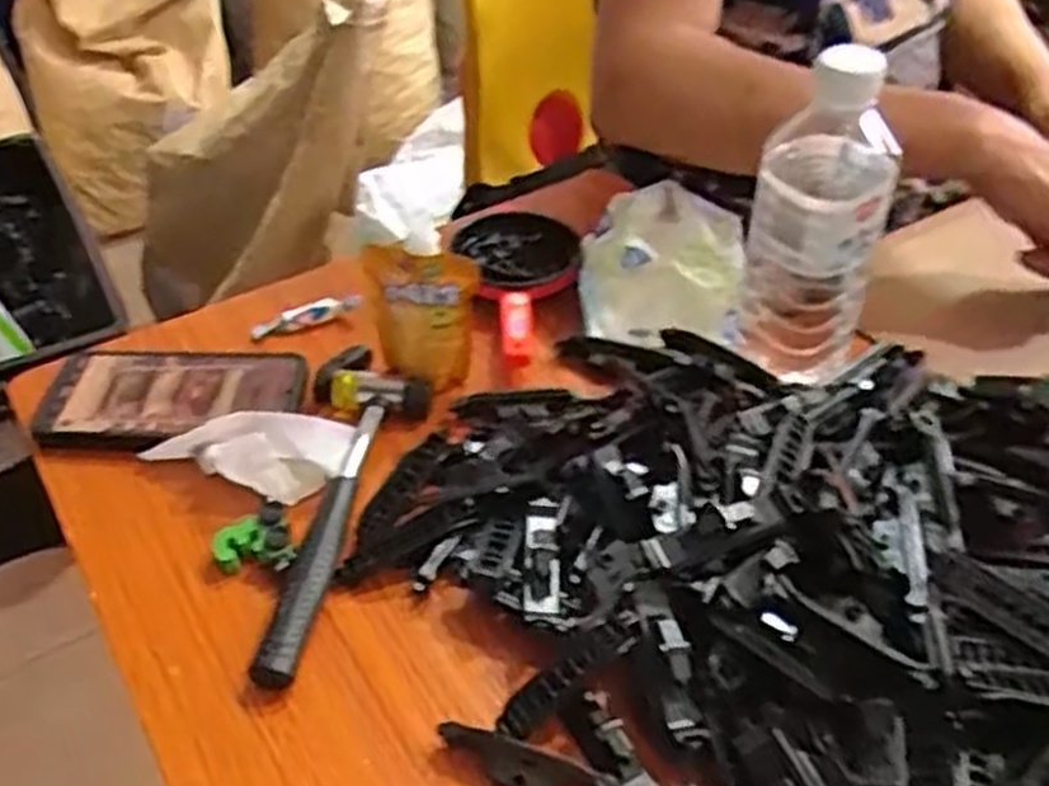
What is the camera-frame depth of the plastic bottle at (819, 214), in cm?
55.3
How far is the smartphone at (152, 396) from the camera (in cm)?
62.0
